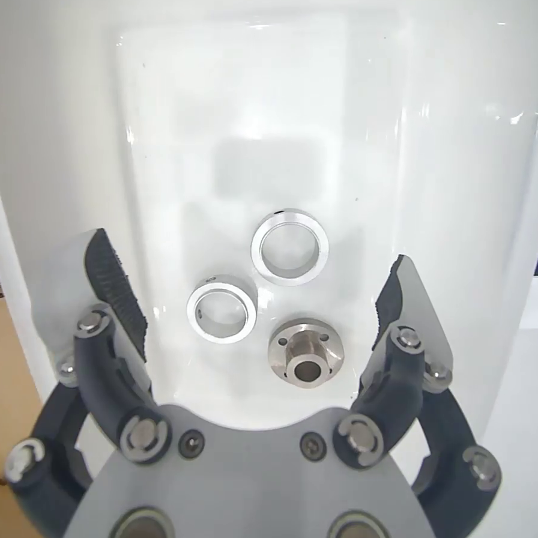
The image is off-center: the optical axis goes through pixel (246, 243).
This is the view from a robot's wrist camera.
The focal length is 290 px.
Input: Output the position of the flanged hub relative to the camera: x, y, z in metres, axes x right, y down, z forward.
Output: (0.038, 0.074, 0.197)
